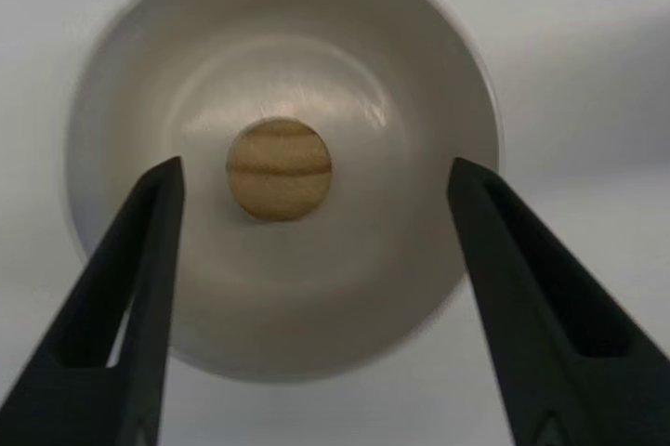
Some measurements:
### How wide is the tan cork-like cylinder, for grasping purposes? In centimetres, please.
3.6

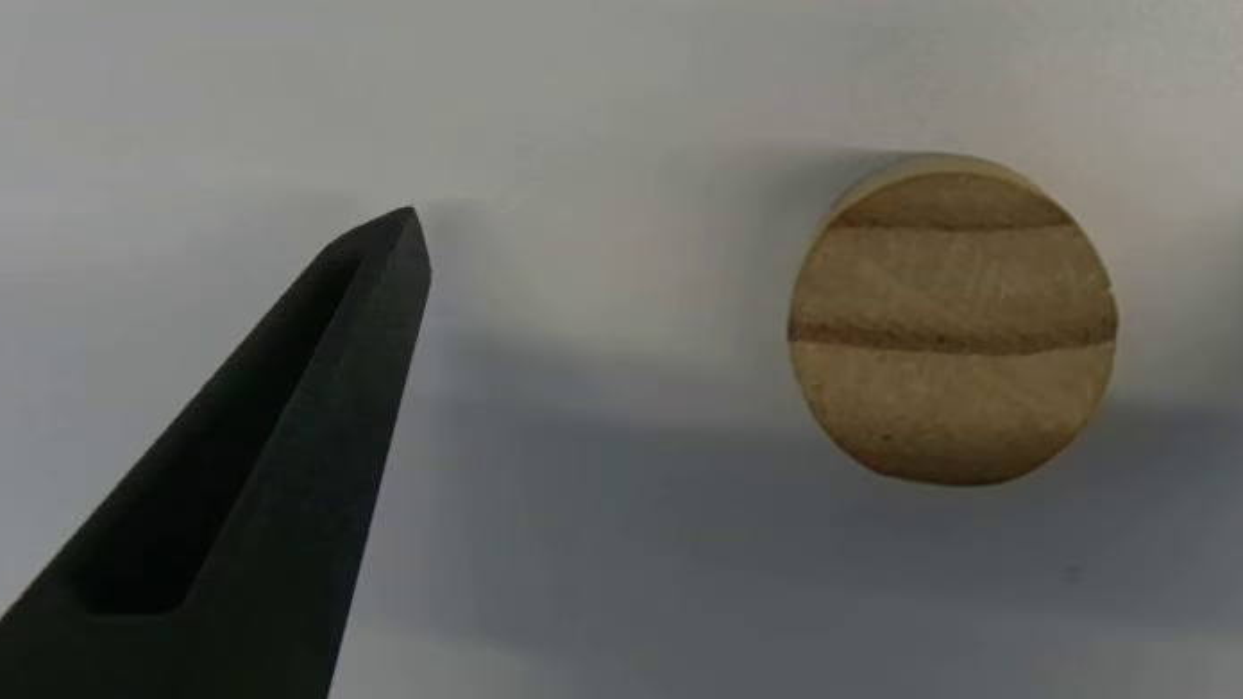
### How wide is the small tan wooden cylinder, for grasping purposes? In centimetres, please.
3.1

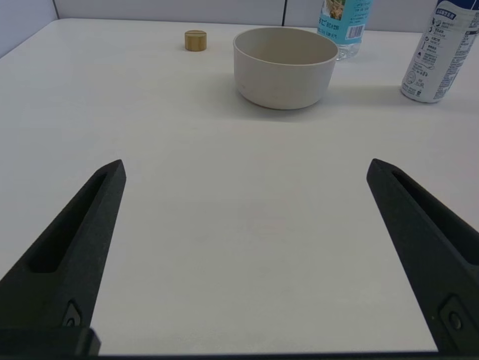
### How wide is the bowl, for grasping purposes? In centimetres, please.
10.3

